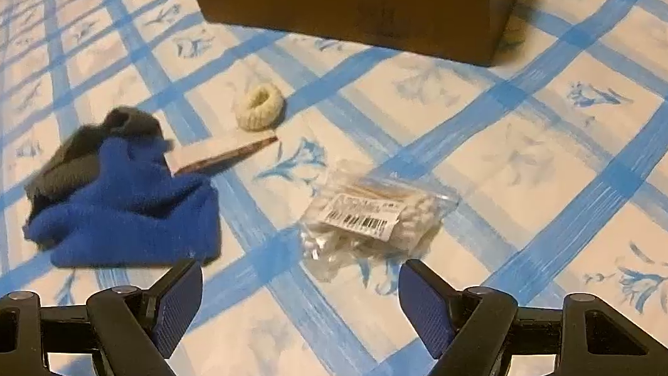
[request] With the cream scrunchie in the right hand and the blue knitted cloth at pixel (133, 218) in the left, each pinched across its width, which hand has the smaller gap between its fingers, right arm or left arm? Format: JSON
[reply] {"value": "right arm"}
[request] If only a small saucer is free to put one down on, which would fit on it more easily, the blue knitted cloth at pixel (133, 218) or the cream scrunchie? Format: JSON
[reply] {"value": "the cream scrunchie"}
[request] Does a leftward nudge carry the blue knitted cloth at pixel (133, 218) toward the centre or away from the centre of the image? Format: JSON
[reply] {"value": "away from the centre"}
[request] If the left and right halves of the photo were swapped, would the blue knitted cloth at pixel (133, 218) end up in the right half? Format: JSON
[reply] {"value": "yes"}
